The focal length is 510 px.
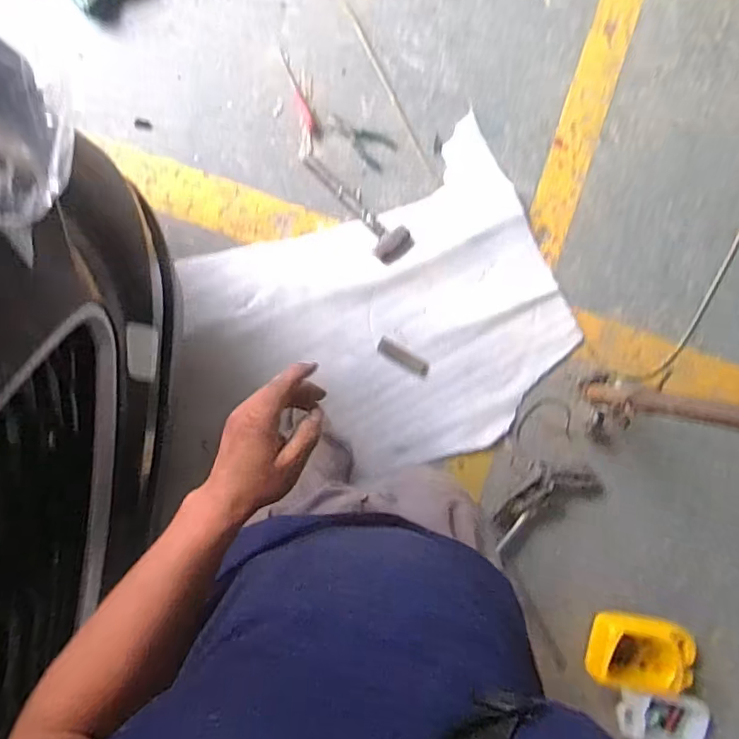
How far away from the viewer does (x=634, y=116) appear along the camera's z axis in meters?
1.448

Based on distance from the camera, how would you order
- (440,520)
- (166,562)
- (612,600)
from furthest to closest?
(612,600) → (440,520) → (166,562)

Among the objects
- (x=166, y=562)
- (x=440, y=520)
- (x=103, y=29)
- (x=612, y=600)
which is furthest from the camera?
(x=612, y=600)

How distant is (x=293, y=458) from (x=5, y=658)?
375 millimetres

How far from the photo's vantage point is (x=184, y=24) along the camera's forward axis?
1306mm

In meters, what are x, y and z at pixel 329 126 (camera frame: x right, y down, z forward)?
(-0.106, -0.645, 1.342)

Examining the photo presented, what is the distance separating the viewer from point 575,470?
1405mm

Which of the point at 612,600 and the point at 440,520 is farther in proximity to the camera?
the point at 612,600

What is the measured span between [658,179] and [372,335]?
94.2 centimetres

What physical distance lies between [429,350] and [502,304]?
24.3cm

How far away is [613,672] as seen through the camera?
1.393 meters

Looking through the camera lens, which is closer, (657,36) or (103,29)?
(103,29)

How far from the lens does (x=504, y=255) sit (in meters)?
1.393

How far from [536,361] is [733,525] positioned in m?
0.794

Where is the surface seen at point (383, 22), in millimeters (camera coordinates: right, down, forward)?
(39, -933, 1358)

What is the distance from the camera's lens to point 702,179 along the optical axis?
146.0 cm

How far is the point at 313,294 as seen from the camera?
1356 mm

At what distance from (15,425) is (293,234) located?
93.7 centimetres

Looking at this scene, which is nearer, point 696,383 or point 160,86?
point 160,86

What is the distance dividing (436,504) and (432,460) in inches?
27.41

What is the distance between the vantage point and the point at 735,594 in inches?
59.68

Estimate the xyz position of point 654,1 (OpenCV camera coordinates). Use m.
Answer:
(0.802, -1.034, 1.421)

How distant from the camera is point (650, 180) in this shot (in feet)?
4.747
